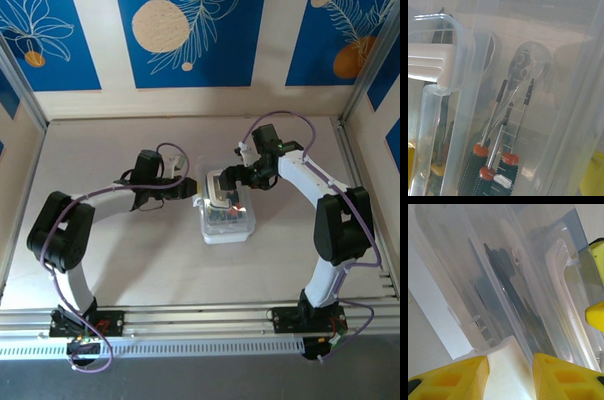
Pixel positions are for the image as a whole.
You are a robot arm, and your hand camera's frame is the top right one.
How much distance separates the camera from the surface at (559, 103)?
A: 174 mm B: 30 mm C: 54 mm D: 97 mm
A
How much distance separates the camera from the surface at (498, 6)?
A: 186 mm B: 329 mm C: 579 mm D: 1020 mm
A
How much distance separates the camera from the surface at (485, 24)?
A: 93 mm B: 866 mm C: 411 mm D: 195 mm
D
How much distance separates the camera from the surface at (520, 61)?
A: 581 mm B: 328 mm C: 185 mm D: 1028 mm
C
